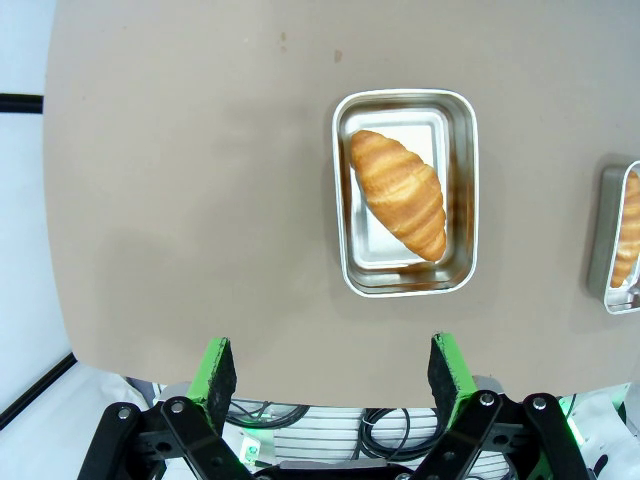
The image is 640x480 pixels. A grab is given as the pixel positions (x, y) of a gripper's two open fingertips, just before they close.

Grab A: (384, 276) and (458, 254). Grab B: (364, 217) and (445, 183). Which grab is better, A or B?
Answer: B

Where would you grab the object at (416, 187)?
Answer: [[359, 211], [445, 179]]

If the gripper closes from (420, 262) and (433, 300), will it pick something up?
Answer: Yes

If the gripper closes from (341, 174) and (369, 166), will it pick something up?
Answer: No

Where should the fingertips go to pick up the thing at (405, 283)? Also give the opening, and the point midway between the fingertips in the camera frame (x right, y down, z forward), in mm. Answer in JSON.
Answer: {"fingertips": [[448, 196], [480, 198]], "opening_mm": 36, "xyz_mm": [148, -49, 349]}

